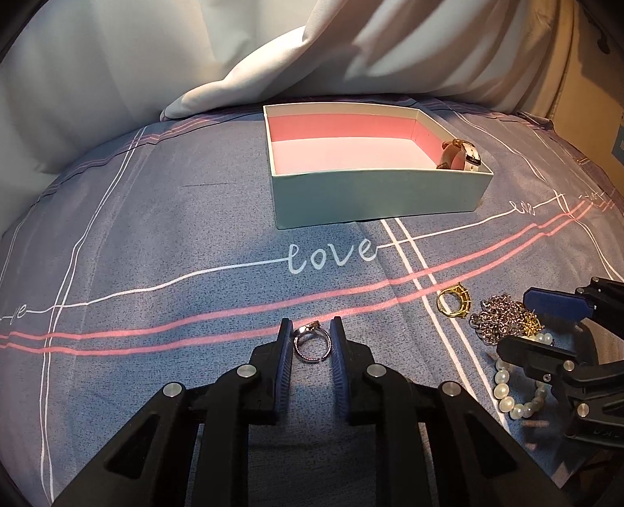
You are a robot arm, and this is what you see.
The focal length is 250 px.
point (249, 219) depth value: 18.5 cm.
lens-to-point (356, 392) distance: 7.1 cm.
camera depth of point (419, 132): 27.3 cm.
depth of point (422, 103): 39.6 cm.
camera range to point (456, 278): 15.7 cm.
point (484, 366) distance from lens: 11.2 cm.
